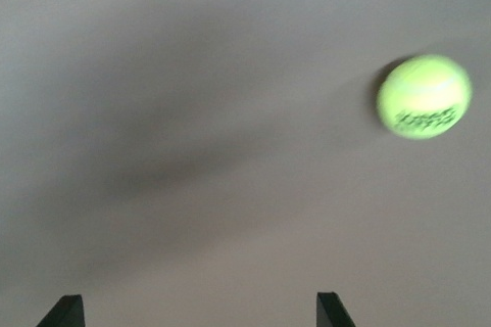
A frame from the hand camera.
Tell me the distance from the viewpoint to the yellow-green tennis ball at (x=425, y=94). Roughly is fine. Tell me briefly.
Roughly 31 cm.
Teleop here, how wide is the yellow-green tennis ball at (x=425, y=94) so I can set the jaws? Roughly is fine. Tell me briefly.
roughly 8 cm
